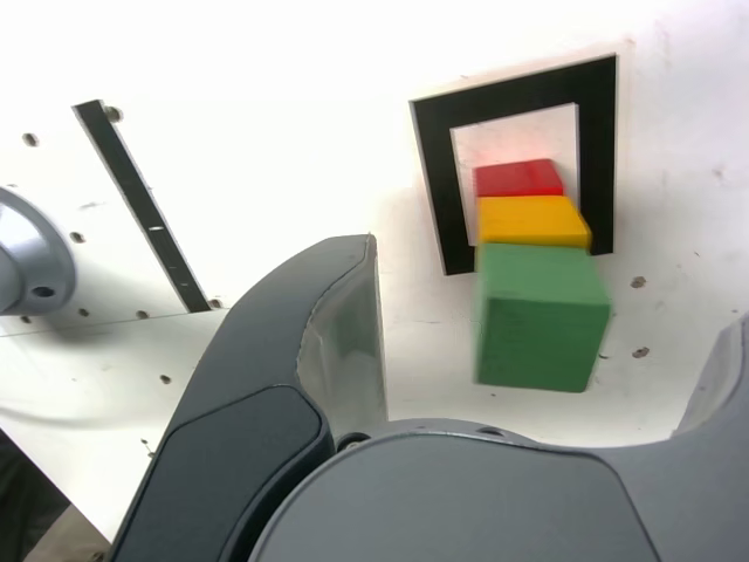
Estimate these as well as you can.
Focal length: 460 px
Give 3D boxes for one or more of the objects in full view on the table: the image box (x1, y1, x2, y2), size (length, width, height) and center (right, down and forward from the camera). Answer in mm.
1. red cube: [473, 159, 564, 197], [39, 7, 38], [70, -52, 227] mm

